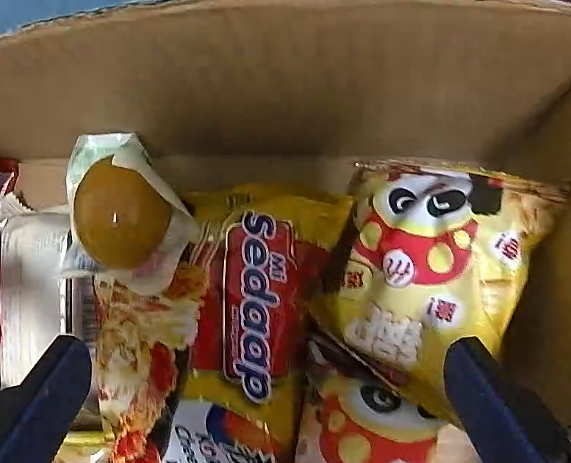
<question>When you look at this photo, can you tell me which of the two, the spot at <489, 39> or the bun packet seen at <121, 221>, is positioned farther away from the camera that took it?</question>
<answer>The bun packet seen at <121, 221>.</answer>
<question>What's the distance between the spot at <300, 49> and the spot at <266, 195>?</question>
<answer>63 millimetres.</answer>
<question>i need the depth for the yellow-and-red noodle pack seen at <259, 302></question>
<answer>150 millimetres.</answer>
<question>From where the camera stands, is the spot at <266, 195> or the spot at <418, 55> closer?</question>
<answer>The spot at <418, 55>.</answer>
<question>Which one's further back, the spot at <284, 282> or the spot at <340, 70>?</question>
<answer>The spot at <284, 282>.</answer>
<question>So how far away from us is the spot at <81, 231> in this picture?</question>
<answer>160 millimetres.</answer>
